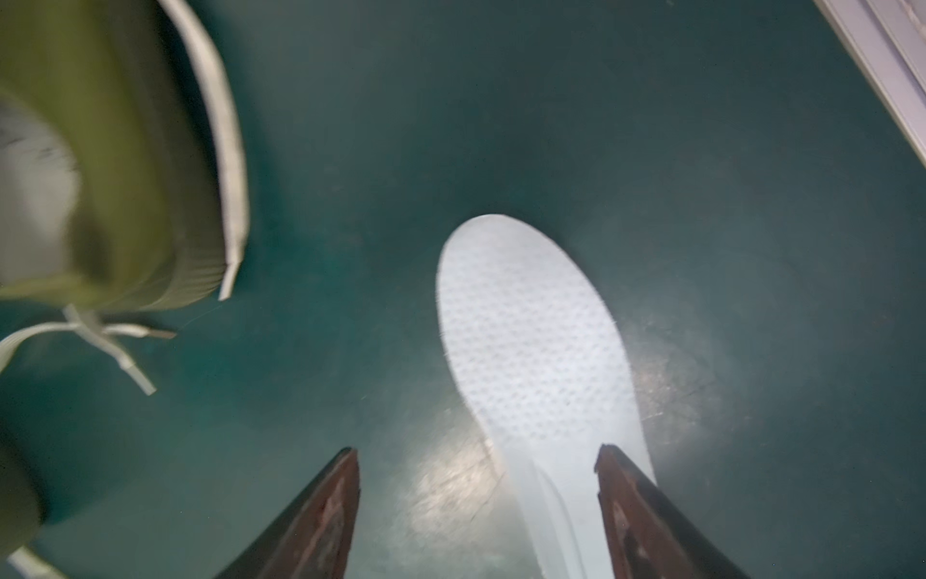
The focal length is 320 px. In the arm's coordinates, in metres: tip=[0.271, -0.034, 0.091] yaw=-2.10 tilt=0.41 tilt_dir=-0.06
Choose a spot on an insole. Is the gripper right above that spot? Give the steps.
Insole: pixel (528, 332)
Spot straight below the gripper: (496, 372)
Gap right in the picture ≈ 0.016 m
Gap up in the picture ≈ 0.021 m
Picture right, in the arm's axes = (cos(yaw), sin(yaw)) = (cos(-2.10), sin(-2.10)) = (-0.505, -0.863)
Picture up, in the arm's axes = (-sin(yaw), cos(yaw)) = (0.863, -0.505)
Move = gap right · picture right + gap up · picture up = 0.016 · (-0.505, -0.863) + 0.021 · (0.863, -0.505) = (0.010, -0.024) m
New position = tip + move = (0.271, -0.034) + (0.010, -0.024) = (0.281, -0.058) m
Length of the move = √(0.010² + (-0.024)²) = 0.026 m
Lined up (within 0.02 m)? 0.026 ≥ 0.02, so no
